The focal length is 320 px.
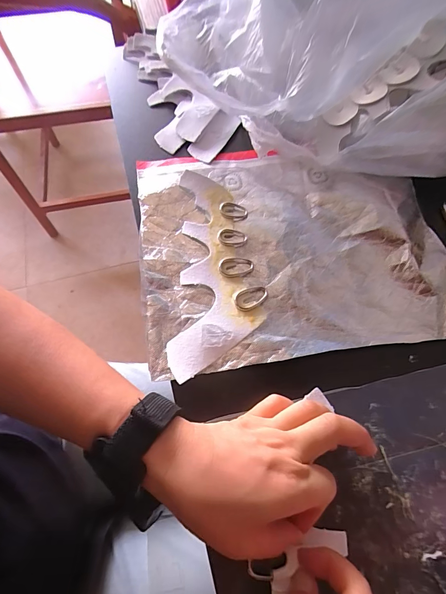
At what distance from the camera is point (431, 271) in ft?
1.008

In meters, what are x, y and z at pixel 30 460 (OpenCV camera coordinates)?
(-0.174, 0.148, 0.293)

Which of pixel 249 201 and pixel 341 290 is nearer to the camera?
pixel 341 290

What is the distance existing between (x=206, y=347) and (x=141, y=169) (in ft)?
0.730

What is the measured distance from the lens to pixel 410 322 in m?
0.290

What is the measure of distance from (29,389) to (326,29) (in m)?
0.378

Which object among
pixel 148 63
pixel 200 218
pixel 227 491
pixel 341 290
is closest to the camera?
pixel 227 491

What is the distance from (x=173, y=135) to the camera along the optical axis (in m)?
0.391

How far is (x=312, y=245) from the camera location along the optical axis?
325 millimetres

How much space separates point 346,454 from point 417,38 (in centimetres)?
41.2

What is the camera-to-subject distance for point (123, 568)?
0.334 meters

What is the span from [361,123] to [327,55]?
7.6 cm

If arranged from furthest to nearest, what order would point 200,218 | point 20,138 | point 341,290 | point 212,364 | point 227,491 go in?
point 20,138, point 200,218, point 341,290, point 212,364, point 227,491

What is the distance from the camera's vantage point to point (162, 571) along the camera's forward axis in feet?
1.091

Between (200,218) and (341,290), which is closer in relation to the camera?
(341,290)

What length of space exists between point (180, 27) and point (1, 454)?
479mm

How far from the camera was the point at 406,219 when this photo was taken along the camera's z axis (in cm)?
33.6

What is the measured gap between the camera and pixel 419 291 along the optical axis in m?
0.302

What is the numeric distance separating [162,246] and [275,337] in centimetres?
14.3

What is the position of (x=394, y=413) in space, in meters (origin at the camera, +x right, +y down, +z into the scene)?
(0.136, 0.092, 0.256)

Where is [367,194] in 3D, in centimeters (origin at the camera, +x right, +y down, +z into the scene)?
(15.4, -10.9, 34.6)

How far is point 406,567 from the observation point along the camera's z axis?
0.702 ft
